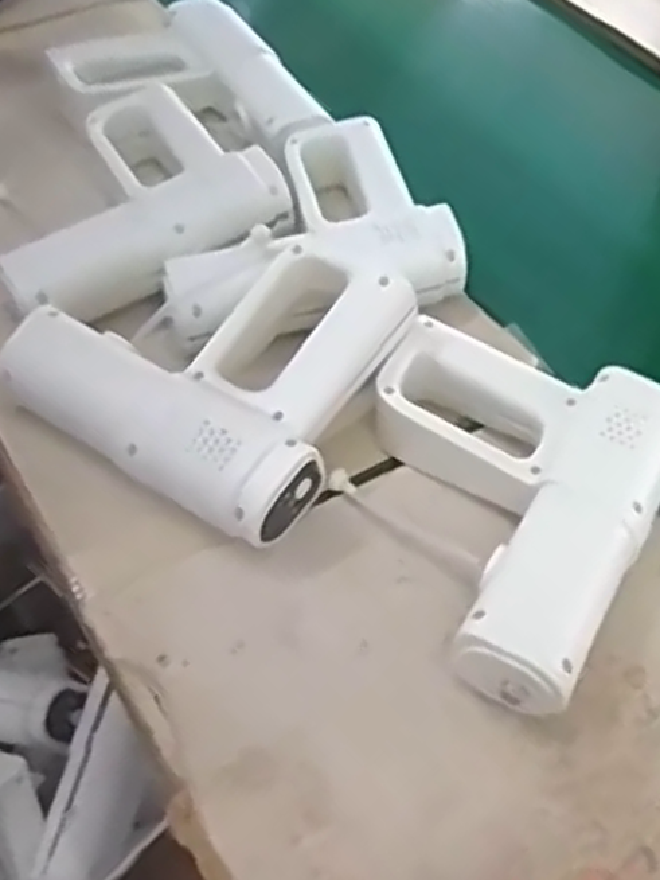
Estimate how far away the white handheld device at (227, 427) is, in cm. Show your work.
Edge pixels: (24, 318), (323, 482)
True size ≈ 21.5 cm
Size in the image = √((323 - 24)² + (482 - 318)²) = 341 px
Focal length ≈ 990 px
Distance = focal length · true size / size in the image = 990 · 21.5 / 341 = 62.4 cm
